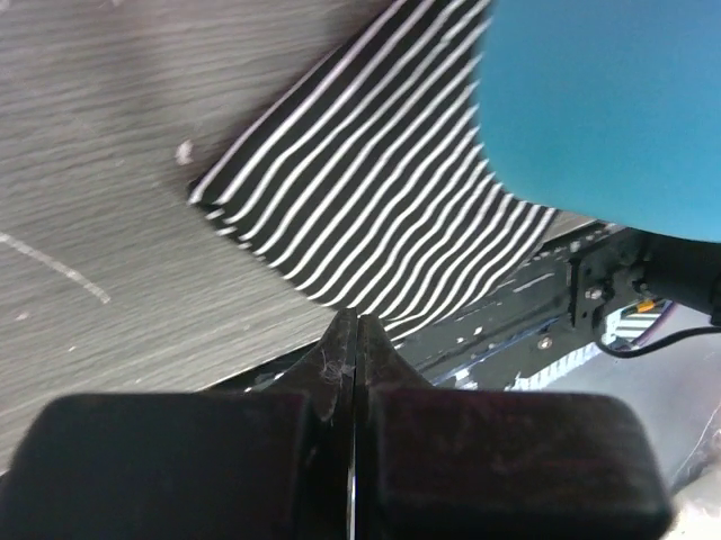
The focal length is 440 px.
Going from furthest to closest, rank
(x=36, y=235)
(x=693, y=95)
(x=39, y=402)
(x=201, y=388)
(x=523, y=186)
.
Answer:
(x=201, y=388), (x=39, y=402), (x=36, y=235), (x=523, y=186), (x=693, y=95)

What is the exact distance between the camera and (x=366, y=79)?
0.196 metres

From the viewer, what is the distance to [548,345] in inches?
13.83

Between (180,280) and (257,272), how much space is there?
1.41 inches

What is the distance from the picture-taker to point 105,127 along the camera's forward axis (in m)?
0.167

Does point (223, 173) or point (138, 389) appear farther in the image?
point (138, 389)

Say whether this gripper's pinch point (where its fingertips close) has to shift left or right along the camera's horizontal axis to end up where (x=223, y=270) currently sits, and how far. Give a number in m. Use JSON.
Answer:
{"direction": "left", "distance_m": 0.063}

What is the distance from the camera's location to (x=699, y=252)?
13.02 inches

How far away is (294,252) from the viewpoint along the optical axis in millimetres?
206

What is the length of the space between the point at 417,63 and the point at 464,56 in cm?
2.7

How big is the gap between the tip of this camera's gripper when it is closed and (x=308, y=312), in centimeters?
9.5

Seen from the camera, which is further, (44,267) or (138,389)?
(138,389)

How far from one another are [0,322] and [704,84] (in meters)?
0.235

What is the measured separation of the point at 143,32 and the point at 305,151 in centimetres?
7.4

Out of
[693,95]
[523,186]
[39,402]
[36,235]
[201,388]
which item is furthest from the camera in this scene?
[201,388]

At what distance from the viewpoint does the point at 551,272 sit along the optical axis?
332 mm

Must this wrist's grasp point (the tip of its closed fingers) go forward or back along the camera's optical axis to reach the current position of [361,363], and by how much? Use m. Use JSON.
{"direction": "back", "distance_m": 0.051}

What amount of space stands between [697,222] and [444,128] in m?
0.138

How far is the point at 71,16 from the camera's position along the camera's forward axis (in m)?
0.152

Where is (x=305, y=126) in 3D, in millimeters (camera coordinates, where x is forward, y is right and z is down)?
(189, -24, -63)

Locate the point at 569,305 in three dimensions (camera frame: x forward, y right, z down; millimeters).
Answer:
(353, 168, 27)

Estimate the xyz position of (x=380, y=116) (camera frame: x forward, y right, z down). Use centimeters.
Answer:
(20.4, 0.9, -7.2)

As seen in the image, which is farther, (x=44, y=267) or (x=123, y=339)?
(x=123, y=339)

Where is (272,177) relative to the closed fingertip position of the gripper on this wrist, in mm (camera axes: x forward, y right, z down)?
(38, -35, -57)

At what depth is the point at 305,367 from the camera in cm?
9.7

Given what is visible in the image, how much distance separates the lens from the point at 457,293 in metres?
0.263

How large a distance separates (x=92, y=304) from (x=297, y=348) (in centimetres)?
10.3
